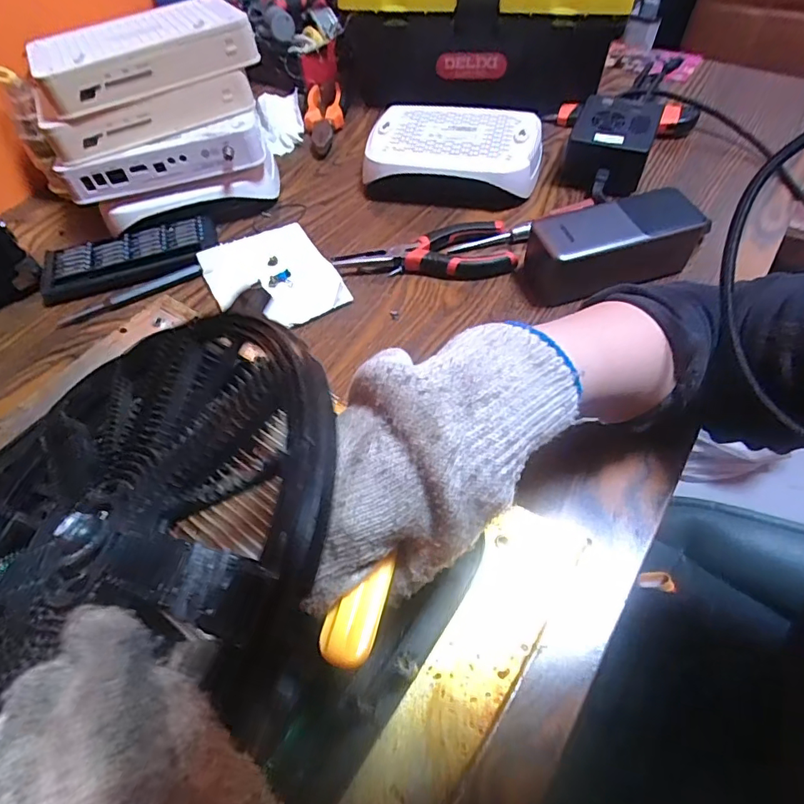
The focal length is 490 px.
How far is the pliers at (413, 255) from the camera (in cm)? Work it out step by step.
Edges: (331, 259), (518, 259)
Actual size across the line of sight ~ 16.9 cm
Apparent size = 518 - 331 = 187 px
Depth = focal length * actual size / apparent size = 490 * 16.9 / 187 = 44.3 cm
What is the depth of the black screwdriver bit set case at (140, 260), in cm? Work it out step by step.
Edges: (40, 283), (217, 238)
Actual size across the line of sight ~ 17.0 cm
Apparent size = sqrt((217 - 40)**2 + (283 - 238)**2) = 183 px
Depth = focal length * actual size / apparent size = 490 * 17.0 / 183 = 45.5 cm
